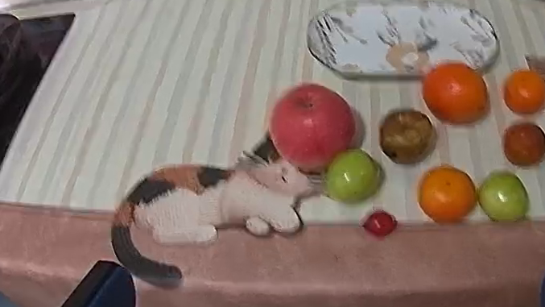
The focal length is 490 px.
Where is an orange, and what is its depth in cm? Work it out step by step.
Location: (447, 194)
Endpoints: (425, 173), (467, 214)
Apparent size = √((467 - 425)² + (214 - 173)²) = 59 px
True size ≈ 6.5 cm
Depth = focal length · true size / apparent size = 490 · 6.5 / 59 = 54.0 cm
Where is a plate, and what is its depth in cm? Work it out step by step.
Location: (402, 38)
Endpoints: (307, 39), (497, 39)
Apparent size = 497 - 307 = 190 px
True size ≈ 27.8 cm
Depth = focal length · true size / apparent size = 490 · 27.8 / 190 = 71.7 cm
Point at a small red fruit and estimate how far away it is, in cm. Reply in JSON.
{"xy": [380, 223], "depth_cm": 51.9}
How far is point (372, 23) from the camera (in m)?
0.747
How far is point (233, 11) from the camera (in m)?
0.791
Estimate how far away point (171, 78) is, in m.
0.699
